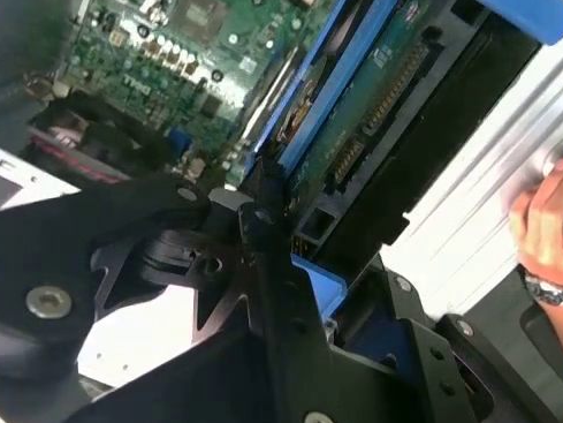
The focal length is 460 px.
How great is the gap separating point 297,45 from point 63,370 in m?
0.331

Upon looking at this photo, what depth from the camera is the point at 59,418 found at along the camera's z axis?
61 millimetres

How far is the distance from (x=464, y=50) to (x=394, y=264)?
18.48 inches

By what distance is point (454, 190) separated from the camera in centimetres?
50.2

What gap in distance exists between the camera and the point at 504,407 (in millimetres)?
97

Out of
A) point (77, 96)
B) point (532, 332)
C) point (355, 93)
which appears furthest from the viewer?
point (532, 332)

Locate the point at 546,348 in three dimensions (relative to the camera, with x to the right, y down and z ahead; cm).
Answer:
(38.8, 20.1, 65.7)

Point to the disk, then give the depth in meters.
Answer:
(397, 85), 0.108 meters

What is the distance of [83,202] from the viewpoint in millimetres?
90

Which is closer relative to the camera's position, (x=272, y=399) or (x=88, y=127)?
(x=272, y=399)

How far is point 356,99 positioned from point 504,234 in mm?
475

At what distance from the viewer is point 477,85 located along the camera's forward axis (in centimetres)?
10.4

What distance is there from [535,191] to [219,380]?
48.9cm

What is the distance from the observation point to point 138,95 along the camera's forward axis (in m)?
0.438

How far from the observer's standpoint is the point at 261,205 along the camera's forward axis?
0.124 metres

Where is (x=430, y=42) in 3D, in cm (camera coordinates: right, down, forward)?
(3.3, -3.8, 10.3)

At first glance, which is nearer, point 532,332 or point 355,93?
point 355,93

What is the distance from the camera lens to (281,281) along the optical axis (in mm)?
89
